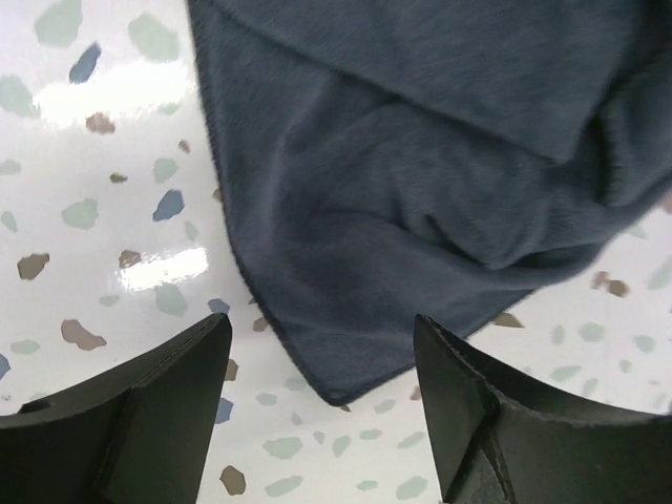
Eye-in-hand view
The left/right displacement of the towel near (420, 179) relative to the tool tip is 0.041 m right.
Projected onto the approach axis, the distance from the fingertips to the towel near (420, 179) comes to 0.058 m.
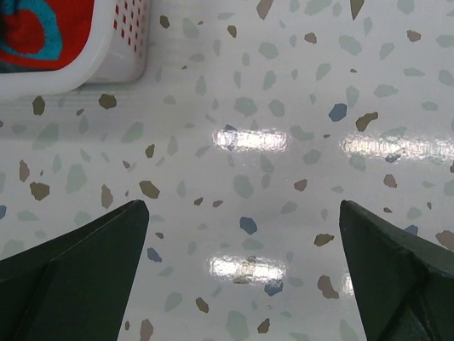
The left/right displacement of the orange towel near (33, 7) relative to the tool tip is 0.180 m left.
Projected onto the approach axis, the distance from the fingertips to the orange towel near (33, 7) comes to 0.195 m.
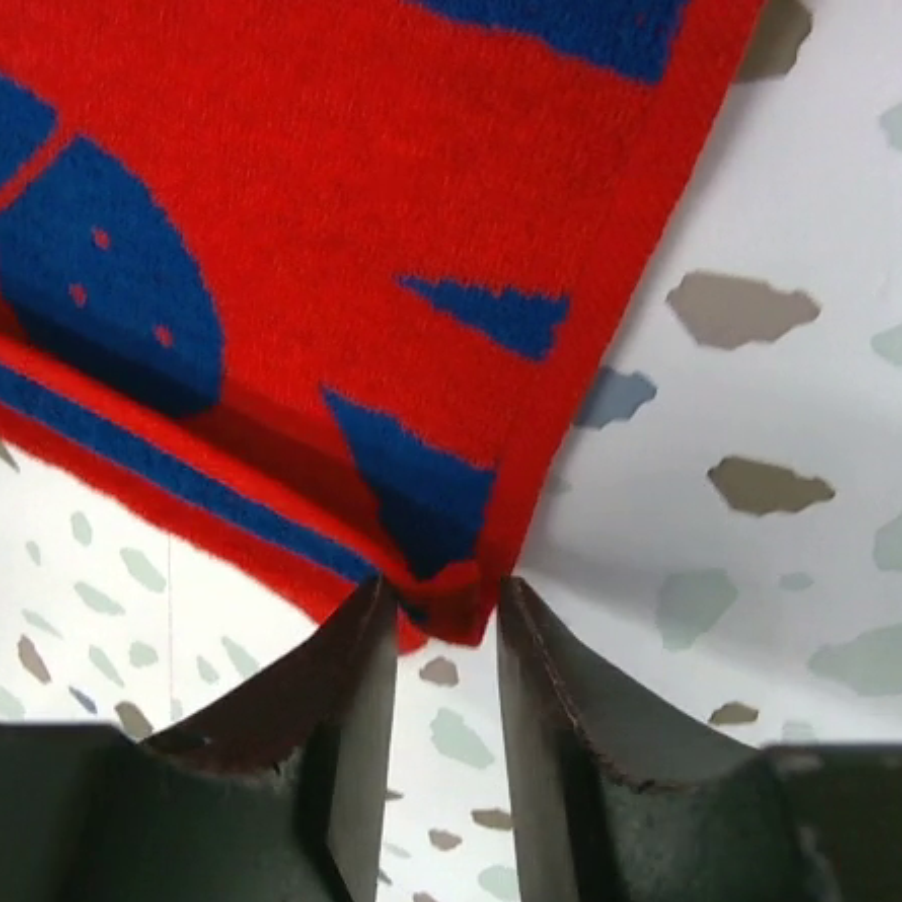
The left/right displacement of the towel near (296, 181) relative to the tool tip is 0.024 m left.
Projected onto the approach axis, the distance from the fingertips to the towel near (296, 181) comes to 0.042 m.
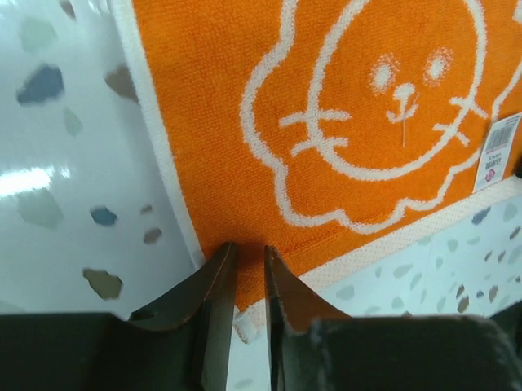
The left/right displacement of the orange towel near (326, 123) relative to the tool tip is 0.035 m right.
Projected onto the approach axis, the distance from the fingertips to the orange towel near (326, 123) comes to 0.037 m.
